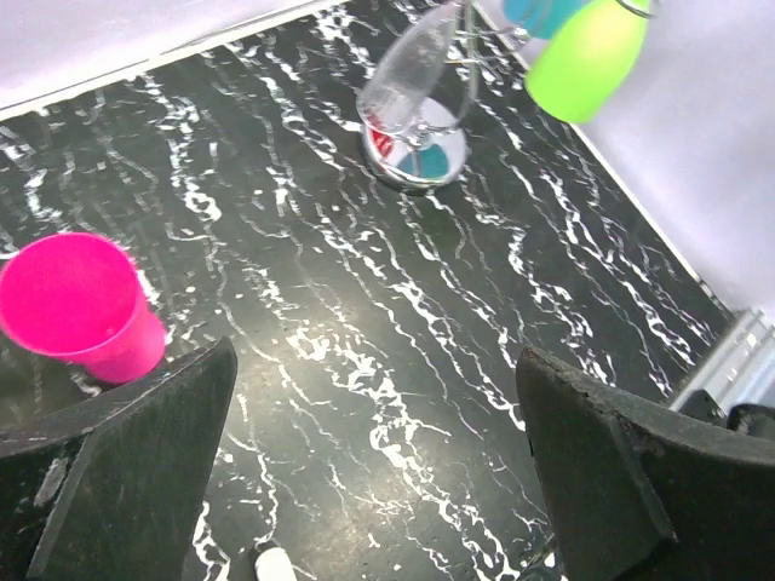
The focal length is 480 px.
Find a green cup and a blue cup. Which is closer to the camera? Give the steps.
Green cup: at (590, 55), depth ≈ 41.1 cm
Blue cup: at (541, 17), depth ≈ 48.8 cm
Depths: 41.1 < 48.8
Closer: green cup
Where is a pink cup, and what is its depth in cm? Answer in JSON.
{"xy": [74, 308], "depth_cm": 38.2}
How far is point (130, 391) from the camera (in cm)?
10.0
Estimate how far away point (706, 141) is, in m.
0.633
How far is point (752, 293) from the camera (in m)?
0.696
